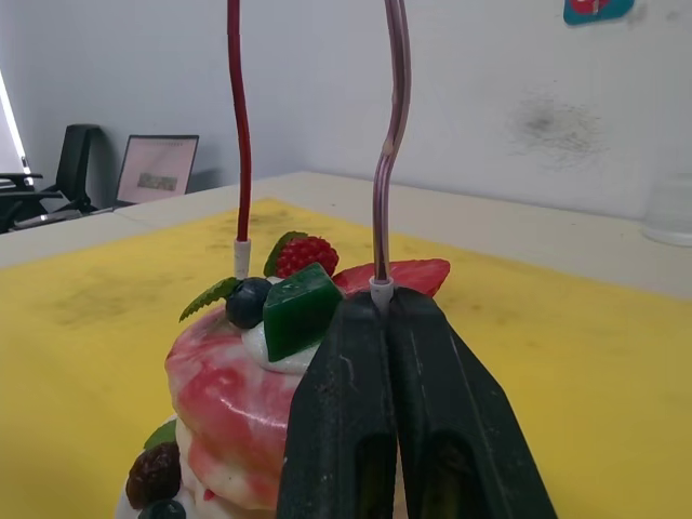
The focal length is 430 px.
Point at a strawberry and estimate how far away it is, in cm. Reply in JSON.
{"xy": [296, 251], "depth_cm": 13.5}
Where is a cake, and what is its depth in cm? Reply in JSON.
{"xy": [236, 364], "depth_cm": 11.3}
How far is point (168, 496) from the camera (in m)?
0.127
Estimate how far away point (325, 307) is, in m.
0.106
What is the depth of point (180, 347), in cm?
12.9
